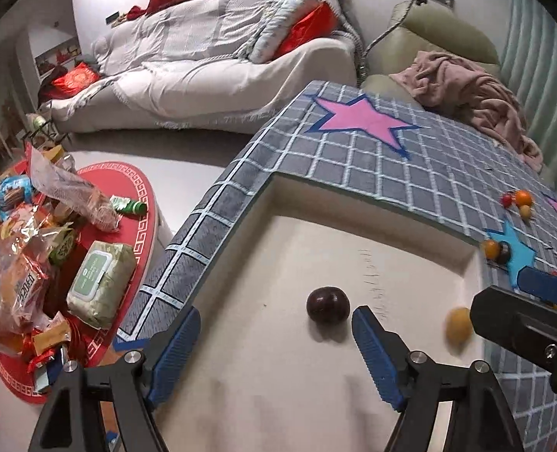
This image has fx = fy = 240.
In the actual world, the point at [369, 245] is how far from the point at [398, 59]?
1.235 m
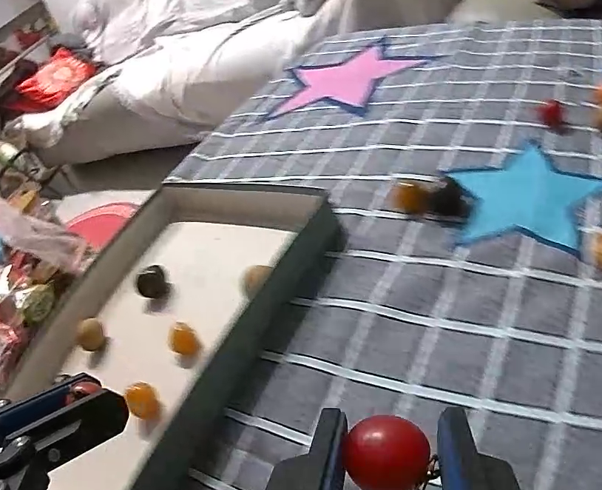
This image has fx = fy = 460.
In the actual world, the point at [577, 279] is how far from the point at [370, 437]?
0.187 m
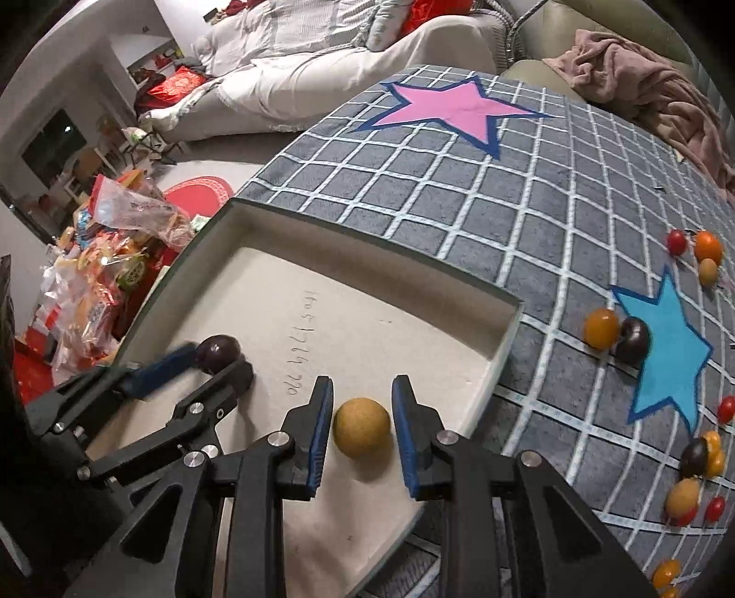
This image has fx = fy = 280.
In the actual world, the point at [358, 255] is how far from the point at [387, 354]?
0.056 m
